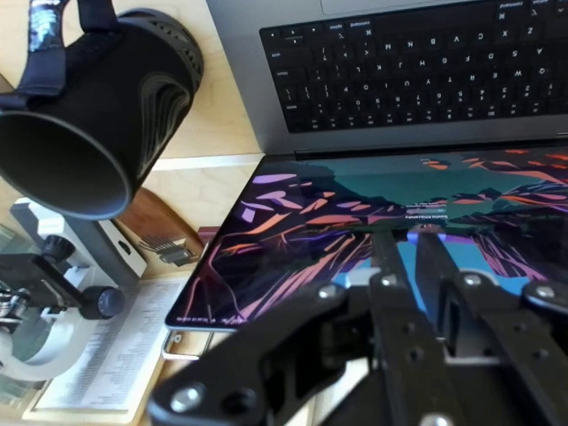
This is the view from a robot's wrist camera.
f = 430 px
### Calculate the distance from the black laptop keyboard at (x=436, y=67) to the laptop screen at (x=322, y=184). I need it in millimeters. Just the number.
147

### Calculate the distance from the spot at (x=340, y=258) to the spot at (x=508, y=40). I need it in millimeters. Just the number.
229

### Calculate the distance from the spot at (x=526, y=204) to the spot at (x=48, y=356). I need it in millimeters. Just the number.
573

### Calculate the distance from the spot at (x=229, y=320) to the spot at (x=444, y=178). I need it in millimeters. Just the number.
226

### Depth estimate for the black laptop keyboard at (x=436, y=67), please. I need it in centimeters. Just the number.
37.5

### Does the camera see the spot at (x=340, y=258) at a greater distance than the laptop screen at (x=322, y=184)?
no

